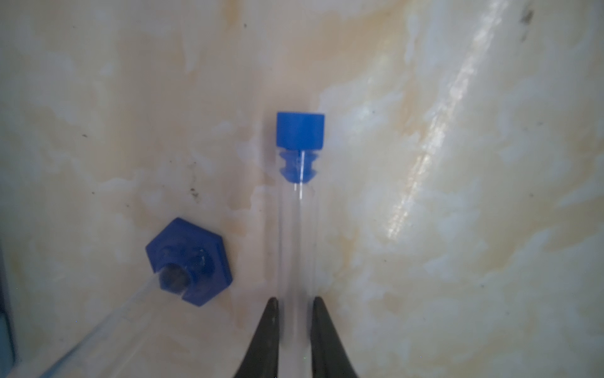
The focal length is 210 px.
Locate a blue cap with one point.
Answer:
(299, 129)

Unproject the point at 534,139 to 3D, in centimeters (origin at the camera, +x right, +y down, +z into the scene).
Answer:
(8.2, -1.6, 7.2)

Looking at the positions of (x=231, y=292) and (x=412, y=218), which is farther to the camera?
(x=231, y=292)

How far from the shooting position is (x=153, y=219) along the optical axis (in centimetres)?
10.2

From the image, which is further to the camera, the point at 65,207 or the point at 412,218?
the point at 65,207

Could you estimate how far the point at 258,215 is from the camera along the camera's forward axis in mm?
94

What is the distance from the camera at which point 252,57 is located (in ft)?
0.25

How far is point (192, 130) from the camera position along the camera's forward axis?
0.09 meters

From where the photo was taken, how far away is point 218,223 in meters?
0.10

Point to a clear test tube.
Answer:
[296,229]

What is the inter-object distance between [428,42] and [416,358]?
12.7 centimetres

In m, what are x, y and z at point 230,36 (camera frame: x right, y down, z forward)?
(-0.023, -0.051, 0.076)

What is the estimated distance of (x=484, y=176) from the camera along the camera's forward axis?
0.253 ft

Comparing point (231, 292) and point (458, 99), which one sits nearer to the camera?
point (458, 99)

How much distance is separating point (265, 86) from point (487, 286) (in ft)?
0.39

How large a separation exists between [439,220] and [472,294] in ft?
0.12

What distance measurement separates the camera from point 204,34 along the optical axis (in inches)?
3.05

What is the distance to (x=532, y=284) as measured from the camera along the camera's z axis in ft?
0.28

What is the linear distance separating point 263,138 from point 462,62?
7.2cm
